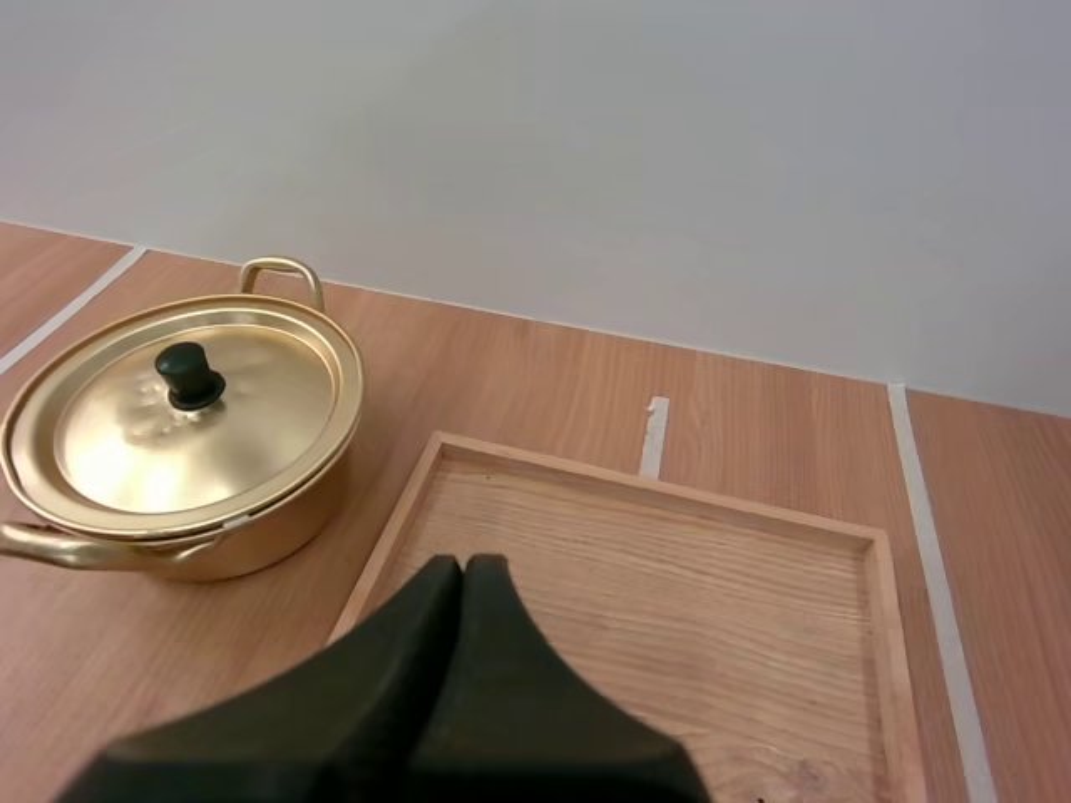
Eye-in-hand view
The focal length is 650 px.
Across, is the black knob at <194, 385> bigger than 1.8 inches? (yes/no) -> No
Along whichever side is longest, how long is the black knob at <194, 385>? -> 1.3 inches
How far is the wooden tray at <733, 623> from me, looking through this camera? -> 12.8 inches
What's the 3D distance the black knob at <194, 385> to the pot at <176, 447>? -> 1.2 inches
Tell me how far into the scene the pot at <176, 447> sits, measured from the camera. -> 12.1 inches
